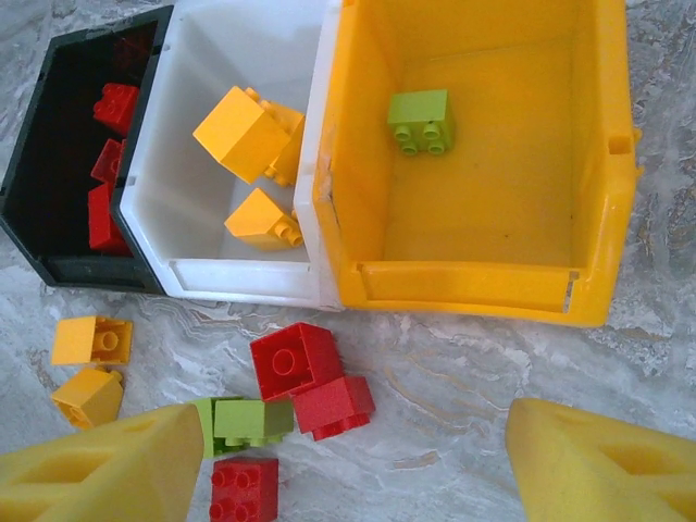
For the yellow bin seen at [467, 288] versus the black bin seen at [33, 207], the item nearer the tool tip is the yellow bin.
Measured at the fingertips, my distance to the white bin seen at [216, 276] is 17 cm.
